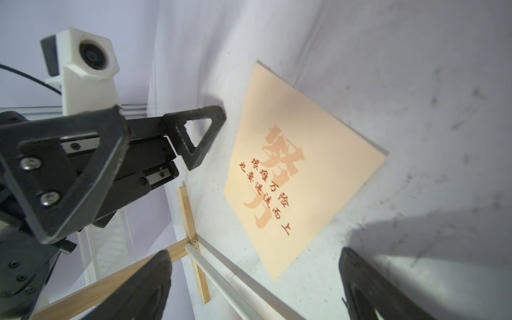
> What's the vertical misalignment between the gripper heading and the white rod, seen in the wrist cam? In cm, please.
Down: 12.6 centimeters.
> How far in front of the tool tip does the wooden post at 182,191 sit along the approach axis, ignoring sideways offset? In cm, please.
22.8 centimeters.
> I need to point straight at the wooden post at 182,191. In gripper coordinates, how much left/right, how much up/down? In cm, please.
Left: 14.4 centimeters / down: 13.1 centimeters.
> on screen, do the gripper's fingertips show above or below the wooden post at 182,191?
Below.
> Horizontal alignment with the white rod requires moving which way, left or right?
Left.
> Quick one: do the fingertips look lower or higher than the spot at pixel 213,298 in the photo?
Higher.
